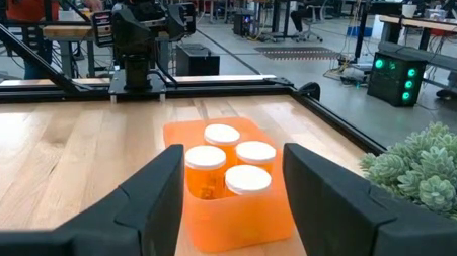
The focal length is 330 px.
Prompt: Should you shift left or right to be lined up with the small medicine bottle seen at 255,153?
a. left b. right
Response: b. right

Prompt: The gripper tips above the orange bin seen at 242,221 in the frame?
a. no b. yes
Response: b. yes

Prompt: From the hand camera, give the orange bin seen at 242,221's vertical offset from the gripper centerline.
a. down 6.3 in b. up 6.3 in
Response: a. down 6.3 in

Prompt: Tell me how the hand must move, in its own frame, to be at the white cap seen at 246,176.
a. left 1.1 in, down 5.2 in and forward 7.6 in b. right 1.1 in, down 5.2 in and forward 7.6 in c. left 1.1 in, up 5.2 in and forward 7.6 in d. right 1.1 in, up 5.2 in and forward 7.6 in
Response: b. right 1.1 in, down 5.2 in and forward 7.6 in

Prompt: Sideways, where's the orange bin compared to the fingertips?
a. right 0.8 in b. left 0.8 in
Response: a. right 0.8 in

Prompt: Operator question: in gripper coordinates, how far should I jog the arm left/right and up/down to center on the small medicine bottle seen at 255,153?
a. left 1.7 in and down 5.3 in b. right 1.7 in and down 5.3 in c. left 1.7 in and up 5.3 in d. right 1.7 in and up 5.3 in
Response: b. right 1.7 in and down 5.3 in

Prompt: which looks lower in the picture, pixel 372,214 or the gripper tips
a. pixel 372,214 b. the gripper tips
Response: a. pixel 372,214

